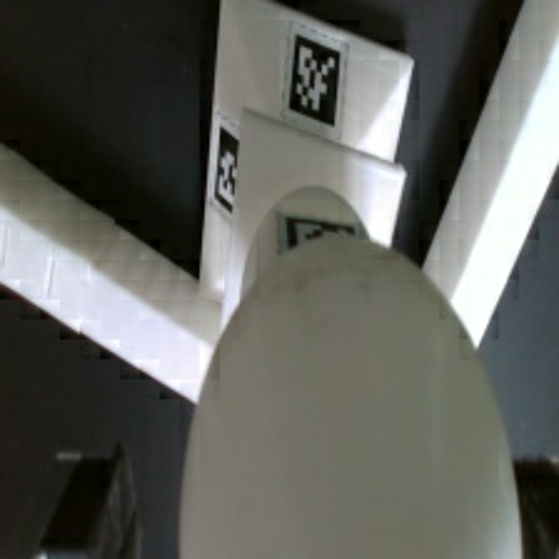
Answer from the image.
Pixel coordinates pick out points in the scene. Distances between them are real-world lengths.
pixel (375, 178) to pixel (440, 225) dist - 9 cm
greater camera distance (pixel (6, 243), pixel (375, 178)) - Pixel (6, 243)
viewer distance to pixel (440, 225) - 20 cm
